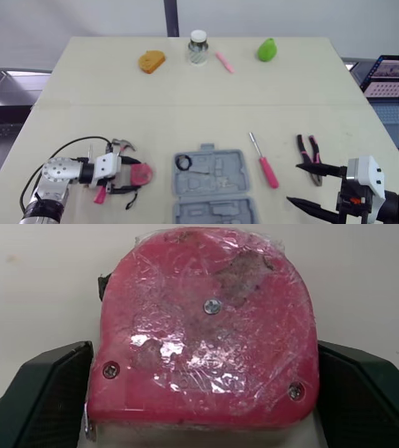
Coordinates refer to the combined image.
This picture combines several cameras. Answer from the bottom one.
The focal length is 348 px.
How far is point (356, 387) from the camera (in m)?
0.074
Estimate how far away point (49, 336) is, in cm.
10.6
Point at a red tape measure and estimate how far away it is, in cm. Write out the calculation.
Position in the image: (206, 341)
Endpoints: (101, 324), (315, 330)
Size in the image = sqrt((315 - 101)^2 + (330 - 324)^2) = 214 px
Actual size: about 5.4 cm
Distance = focal length * actual size / size in the image = 348 * 5.4 / 214 = 8.8 cm
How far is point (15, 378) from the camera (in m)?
0.074
